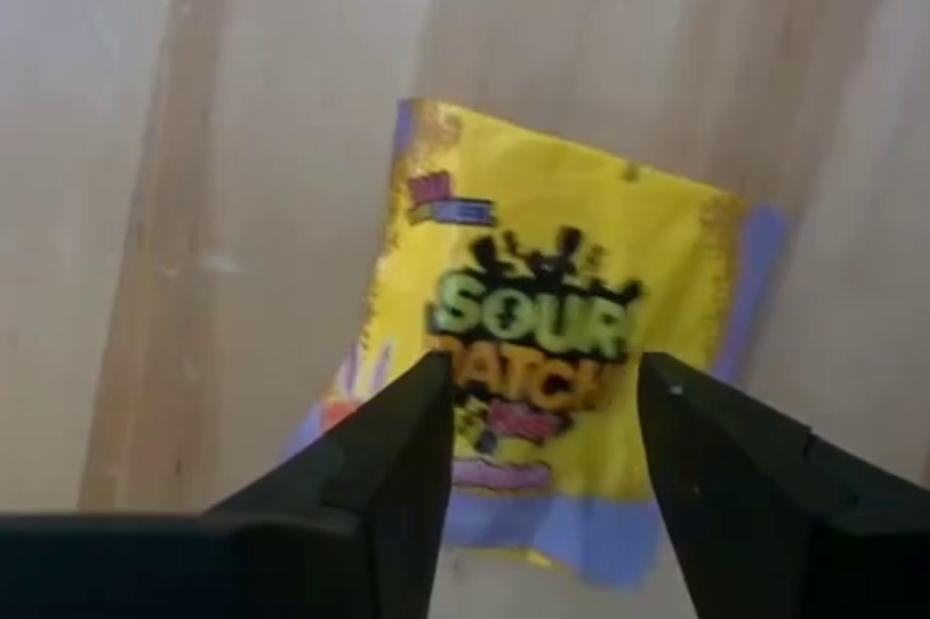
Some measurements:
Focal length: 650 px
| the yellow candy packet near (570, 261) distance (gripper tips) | 2.0 cm |
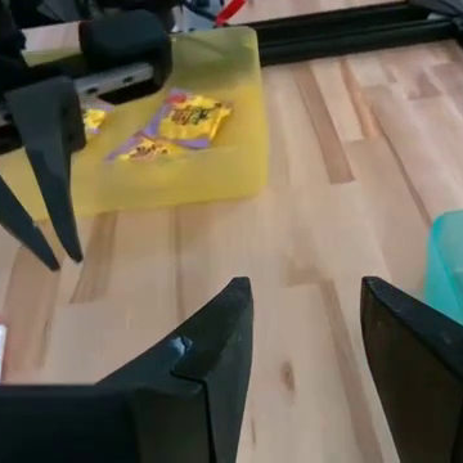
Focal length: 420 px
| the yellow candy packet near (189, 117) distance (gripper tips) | 36.8 cm |
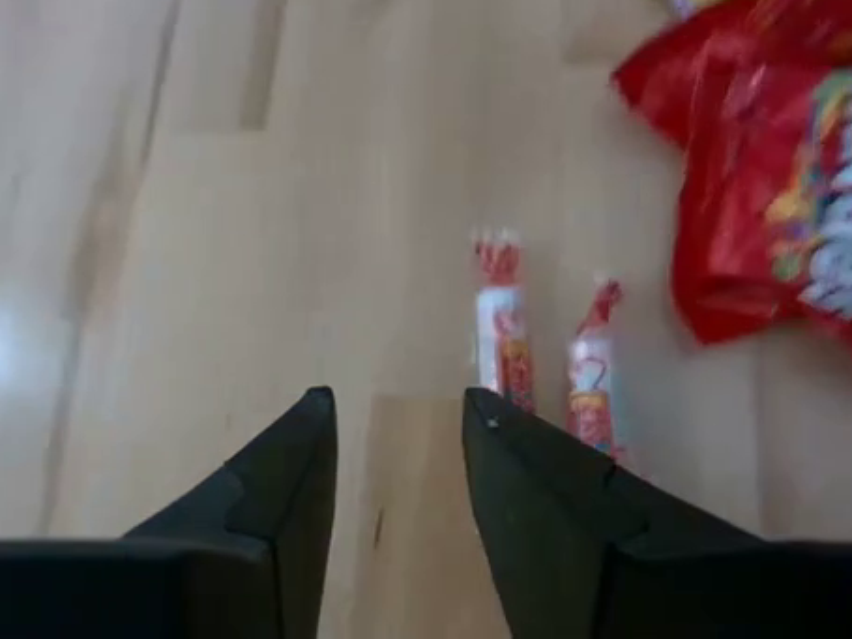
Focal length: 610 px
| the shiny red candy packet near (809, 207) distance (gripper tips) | 9.4 cm |
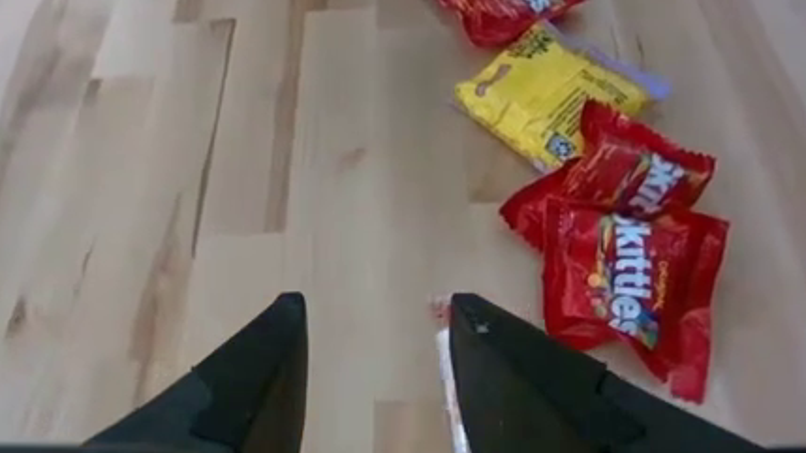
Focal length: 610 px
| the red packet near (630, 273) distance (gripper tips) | 17.0 cm |
